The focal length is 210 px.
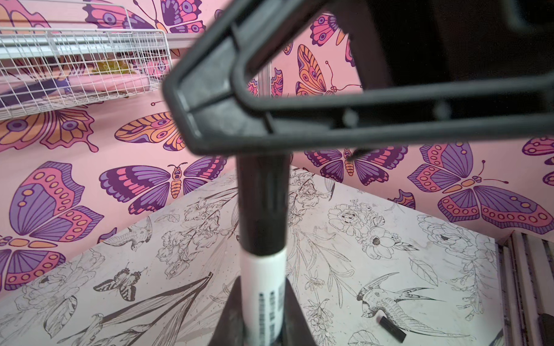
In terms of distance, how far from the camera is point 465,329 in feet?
1.135

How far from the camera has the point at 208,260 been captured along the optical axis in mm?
437

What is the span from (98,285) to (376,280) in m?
0.540

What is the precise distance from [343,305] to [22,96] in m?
0.542

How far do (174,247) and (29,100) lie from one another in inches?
13.57

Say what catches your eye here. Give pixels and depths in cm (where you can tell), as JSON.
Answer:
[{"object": "stubby black plastic cap", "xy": [262, 208]}, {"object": "flower-printed table", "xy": [392, 278], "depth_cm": 41.3}, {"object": "slim white-barrelled marker pen", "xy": [262, 278], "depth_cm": 5.7}]

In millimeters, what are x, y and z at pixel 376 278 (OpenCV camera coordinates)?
(187, 188, 412)

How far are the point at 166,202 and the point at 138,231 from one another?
0.113 metres

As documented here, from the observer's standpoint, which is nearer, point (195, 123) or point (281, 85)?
point (195, 123)

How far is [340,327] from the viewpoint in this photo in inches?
13.41

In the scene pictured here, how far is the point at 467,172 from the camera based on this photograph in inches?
20.48

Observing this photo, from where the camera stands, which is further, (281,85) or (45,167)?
(281,85)

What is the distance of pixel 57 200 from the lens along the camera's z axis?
400mm

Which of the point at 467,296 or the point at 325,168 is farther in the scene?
the point at 325,168

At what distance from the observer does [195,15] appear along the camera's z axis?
52.5 cm

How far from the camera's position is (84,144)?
16.26 inches

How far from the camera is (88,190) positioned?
43.8 cm

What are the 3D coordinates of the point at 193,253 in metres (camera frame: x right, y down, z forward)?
(-0.189, 0.169, 0.450)
